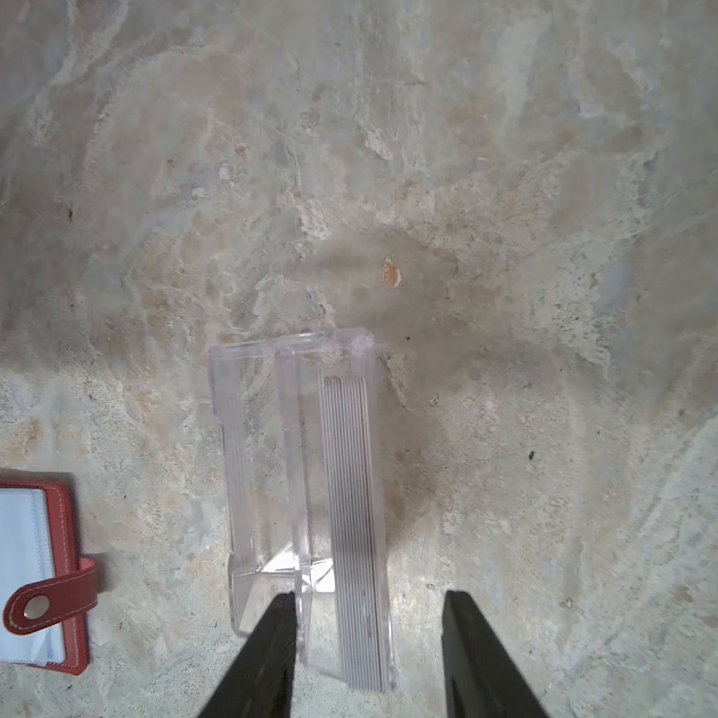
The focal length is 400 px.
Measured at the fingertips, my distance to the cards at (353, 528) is four centimetres.
